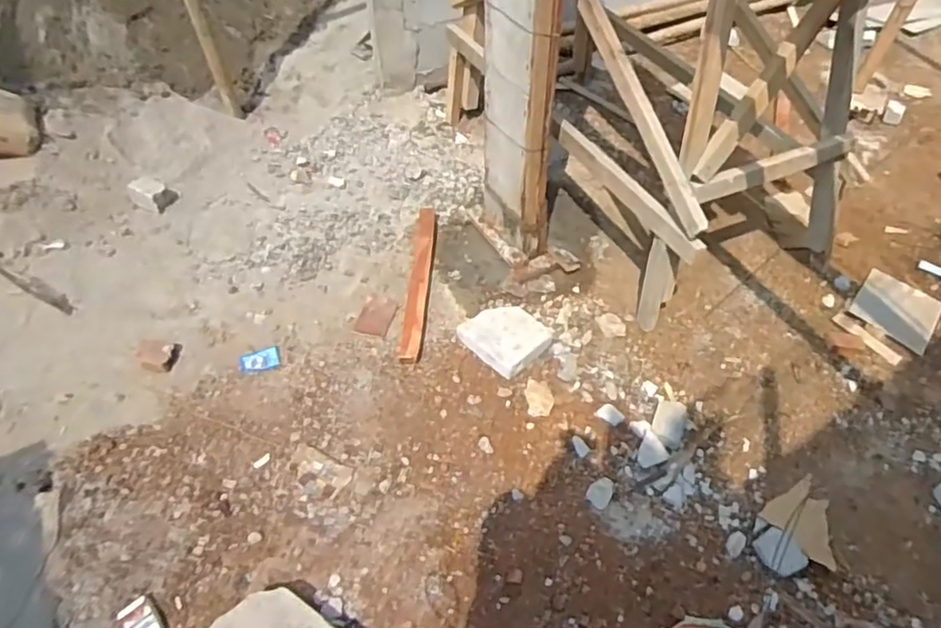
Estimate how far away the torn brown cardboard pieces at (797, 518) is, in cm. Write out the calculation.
Opposite edges: (762, 508), (837, 569)
Actual span: about 25.2 cm
Apparent span = sqrt((837 - 762)^2 + (569 - 508)^2) = 97 px
Focal length: about 620 px
Distance from the camera = focal length * actual span / apparent span = 620 * 25.2 / 97 = 161.1 cm
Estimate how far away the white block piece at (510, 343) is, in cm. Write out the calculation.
Opposite edges: (466, 319), (523, 368)
Actual span: about 23.9 cm
Apparent span = sqrt((523 - 466)^2 + (368 - 319)^2) = 75 px
Distance from the camera = focal length * actual span / apparent span = 620 * 23.9 / 75 = 197.6 cm
